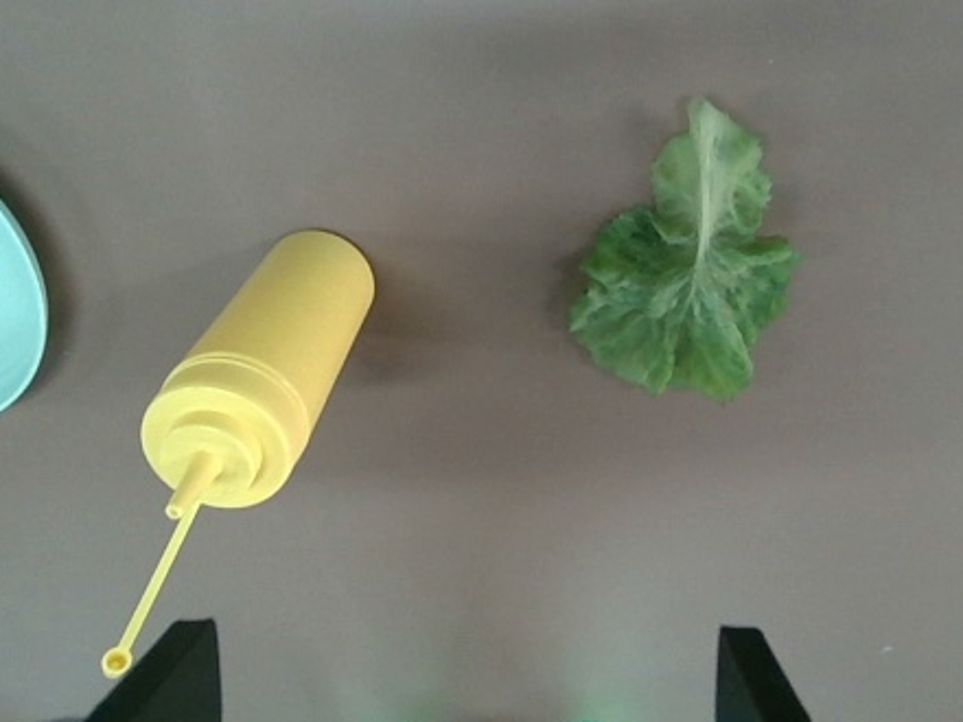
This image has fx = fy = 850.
Q: Which side of the photo, bottom or top, should a crop start from so that the yellow squeeze bottle at column 228, row 425 disappears before the leaf at column 686, row 287?
(A) top
(B) bottom
A: B
Q: Knock the yellow squeeze bottle at column 228, row 425 into the leaf at column 686, row 287: which way does the leaf at column 686, row 287 go on camera, left or right?
(A) right
(B) left
A: A
Q: If the gripper must move away from the yellow squeeze bottle at column 228, row 425, should it shift left or right in this view?
(A) right
(B) left
A: A
